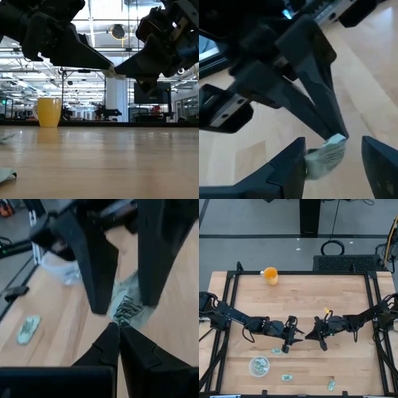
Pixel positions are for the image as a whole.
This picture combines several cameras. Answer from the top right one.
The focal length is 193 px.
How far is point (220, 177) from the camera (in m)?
0.262
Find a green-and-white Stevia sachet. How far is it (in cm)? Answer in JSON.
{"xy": [324, 157], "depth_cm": 10.2}
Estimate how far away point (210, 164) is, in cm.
28.3
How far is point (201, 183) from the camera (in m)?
0.265
